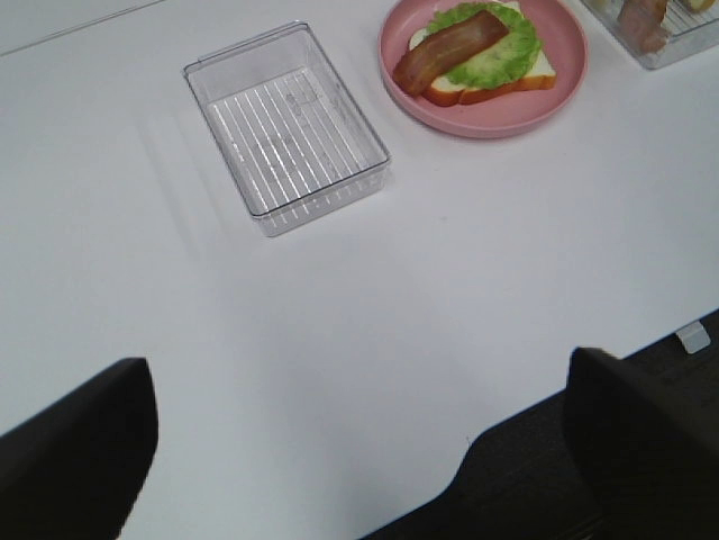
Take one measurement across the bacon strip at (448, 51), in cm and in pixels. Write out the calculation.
Actual span ≈ 4.0 cm
Opposite edges: (435, 32), (457, 64)
Span in pixels = sqrt((457 - 435)^2 + (64 - 32)^2) = 39 px
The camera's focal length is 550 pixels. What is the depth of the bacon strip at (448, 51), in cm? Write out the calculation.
Distance from the camera = focal length * actual span / span in pixels = 550 * 4.0 / 39 = 56.4 cm
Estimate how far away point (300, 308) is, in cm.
47.2
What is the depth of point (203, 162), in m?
0.541
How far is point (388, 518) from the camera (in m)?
0.400
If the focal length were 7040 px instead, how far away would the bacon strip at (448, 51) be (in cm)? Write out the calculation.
Distance from the camera = focal length * actual span / span in pixels = 7040 * 4.0 / 39 = 722.1 cm
